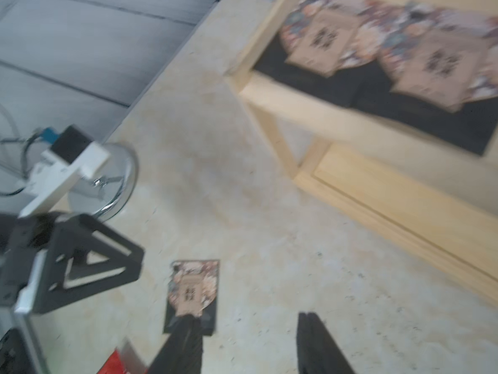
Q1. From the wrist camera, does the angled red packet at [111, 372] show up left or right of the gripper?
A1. left

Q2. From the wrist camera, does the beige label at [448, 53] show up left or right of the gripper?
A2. right

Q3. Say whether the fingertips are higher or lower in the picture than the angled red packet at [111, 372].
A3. higher

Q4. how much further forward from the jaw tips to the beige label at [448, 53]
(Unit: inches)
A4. around 4.6 inches

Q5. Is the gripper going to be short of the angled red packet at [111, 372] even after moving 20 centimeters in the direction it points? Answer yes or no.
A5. no

